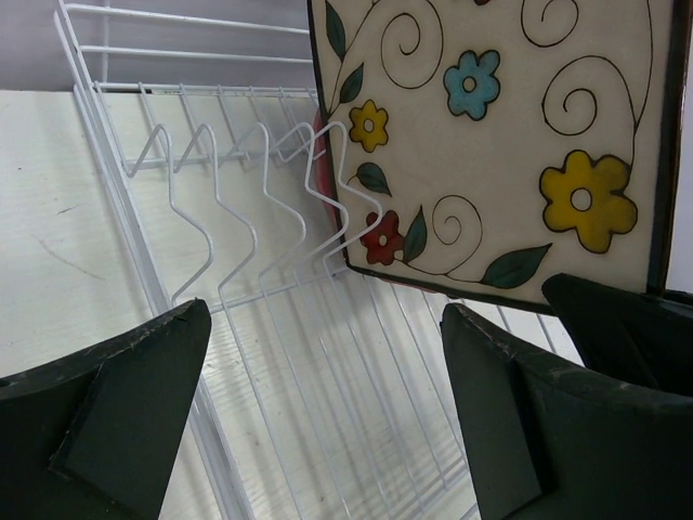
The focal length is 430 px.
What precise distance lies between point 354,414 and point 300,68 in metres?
0.291

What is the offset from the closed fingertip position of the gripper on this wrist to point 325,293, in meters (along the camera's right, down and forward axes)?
(-0.005, 0.007, 0.194)

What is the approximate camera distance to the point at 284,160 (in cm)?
34.2

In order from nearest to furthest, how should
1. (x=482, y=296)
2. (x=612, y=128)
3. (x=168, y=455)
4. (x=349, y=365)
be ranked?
(x=168, y=455)
(x=612, y=128)
(x=482, y=296)
(x=349, y=365)

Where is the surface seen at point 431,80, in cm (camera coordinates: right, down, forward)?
(5.2, -10.3, 23.7)

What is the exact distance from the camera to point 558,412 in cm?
7.0

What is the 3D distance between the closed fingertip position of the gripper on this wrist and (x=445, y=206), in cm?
13.7

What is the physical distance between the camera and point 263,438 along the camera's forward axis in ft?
0.928

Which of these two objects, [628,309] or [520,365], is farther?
[628,309]

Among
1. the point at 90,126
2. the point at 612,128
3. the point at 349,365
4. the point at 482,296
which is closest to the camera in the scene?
the point at 612,128

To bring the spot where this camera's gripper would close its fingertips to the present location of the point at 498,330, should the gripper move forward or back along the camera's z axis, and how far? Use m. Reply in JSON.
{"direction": "back", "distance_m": 0.037}

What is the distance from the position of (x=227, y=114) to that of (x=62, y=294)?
0.601ft

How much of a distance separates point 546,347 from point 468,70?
15.11 inches

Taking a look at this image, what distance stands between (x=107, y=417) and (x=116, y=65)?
275 mm

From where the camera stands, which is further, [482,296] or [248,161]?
[248,161]

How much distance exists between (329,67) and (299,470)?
0.896 ft

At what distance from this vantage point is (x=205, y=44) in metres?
0.301

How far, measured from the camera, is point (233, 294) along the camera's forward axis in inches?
11.83

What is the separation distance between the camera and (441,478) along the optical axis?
0.354 meters

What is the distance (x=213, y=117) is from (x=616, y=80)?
26.8 centimetres

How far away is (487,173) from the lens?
230 mm

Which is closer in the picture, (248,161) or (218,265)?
(218,265)

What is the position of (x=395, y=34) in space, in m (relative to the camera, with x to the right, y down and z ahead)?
(0.033, -0.133, 0.244)

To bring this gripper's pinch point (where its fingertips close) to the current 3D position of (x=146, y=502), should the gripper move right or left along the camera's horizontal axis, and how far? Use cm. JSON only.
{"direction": "left", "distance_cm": 4.2}

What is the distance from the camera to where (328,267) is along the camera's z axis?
1.159 ft

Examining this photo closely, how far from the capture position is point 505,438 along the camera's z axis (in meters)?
0.092

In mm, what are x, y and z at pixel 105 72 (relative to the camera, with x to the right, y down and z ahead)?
(-155, -128, 281)
